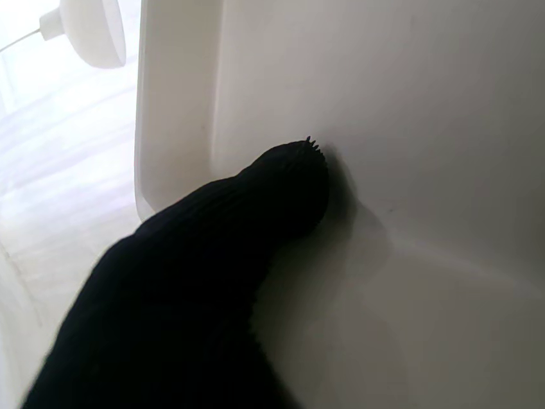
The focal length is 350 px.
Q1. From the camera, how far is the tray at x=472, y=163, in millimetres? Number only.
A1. 81

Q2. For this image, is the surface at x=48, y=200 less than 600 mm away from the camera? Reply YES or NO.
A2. YES

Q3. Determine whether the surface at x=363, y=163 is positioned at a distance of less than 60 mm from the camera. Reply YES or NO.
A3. NO

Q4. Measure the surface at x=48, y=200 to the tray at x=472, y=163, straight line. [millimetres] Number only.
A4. 460

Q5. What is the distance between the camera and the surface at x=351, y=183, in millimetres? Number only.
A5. 105

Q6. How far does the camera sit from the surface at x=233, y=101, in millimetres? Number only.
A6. 156

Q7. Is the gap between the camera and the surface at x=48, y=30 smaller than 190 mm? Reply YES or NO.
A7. NO

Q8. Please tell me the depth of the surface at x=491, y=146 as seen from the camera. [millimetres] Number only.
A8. 78

